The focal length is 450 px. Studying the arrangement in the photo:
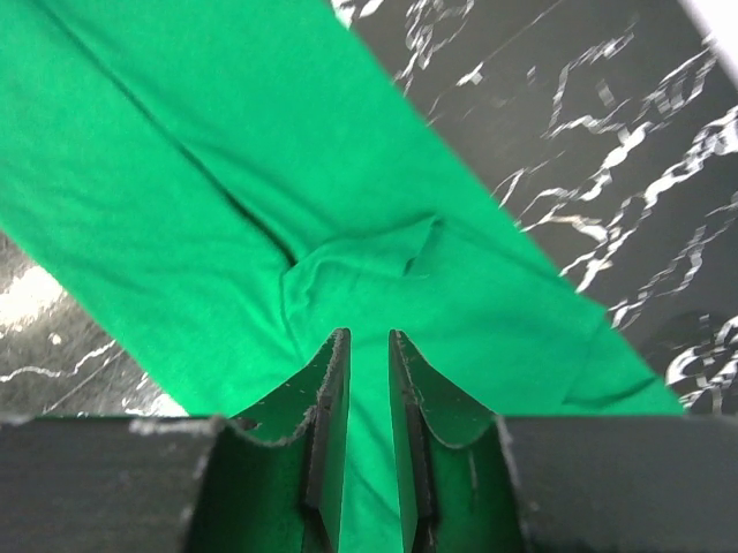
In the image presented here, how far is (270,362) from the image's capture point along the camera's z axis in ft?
0.861

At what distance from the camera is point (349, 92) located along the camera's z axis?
25.6 cm

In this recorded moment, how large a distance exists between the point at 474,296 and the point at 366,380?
0.268 ft

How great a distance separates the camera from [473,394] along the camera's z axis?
274 mm

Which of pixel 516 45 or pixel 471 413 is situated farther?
pixel 516 45

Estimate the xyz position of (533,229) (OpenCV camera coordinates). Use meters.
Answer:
(0.097, -0.031, 0.273)

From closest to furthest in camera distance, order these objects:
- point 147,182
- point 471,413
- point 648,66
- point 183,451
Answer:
point 183,451 → point 471,413 → point 147,182 → point 648,66

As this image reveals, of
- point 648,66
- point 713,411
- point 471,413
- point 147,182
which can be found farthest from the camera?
point 713,411

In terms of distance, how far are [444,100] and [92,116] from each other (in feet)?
0.647

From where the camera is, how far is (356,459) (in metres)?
0.271

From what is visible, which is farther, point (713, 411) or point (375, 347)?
point (713, 411)

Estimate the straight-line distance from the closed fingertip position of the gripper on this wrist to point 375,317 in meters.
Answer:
0.117

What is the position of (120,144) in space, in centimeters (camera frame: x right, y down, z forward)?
(-14.0, -7.6, 24.8)

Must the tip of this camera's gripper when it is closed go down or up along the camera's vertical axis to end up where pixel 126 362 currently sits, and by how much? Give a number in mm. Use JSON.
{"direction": "down", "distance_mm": 27}

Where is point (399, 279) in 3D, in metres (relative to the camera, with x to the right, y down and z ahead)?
(0.015, -0.001, 0.265)

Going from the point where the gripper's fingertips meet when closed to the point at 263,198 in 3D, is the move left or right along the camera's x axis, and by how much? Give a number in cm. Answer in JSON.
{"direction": "left", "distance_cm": 6.1}

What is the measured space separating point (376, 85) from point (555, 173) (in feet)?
0.389

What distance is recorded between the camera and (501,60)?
0.263 meters

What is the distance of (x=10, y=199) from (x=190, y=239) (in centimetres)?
9.9

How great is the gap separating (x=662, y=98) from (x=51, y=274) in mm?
375

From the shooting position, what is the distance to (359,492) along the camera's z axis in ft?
0.897

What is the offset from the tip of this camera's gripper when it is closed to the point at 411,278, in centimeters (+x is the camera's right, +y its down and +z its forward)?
(2.4, -2.1, 11.7)

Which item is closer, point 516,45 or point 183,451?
point 183,451

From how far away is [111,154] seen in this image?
248mm

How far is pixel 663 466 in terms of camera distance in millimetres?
32

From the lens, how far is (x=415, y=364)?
4.34 inches

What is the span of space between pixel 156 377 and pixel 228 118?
15.4 centimetres
